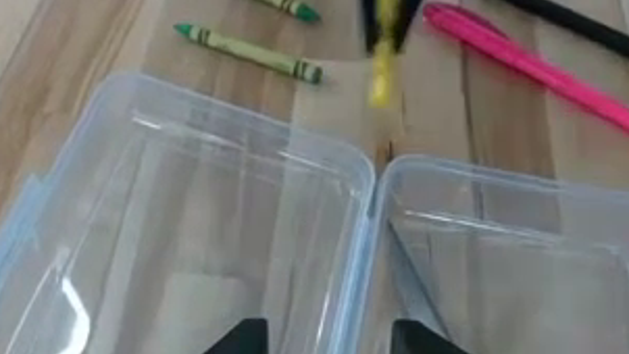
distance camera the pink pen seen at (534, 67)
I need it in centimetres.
approximately 40.1 centimetres
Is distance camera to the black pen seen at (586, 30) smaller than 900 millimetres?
yes
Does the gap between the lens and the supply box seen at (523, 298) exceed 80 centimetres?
no
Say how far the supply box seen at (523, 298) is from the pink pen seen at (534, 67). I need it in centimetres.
approximately 15.0 centimetres
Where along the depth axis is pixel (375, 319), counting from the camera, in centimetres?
approximately 30.5 centimetres
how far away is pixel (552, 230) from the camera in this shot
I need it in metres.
approximately 0.338 metres
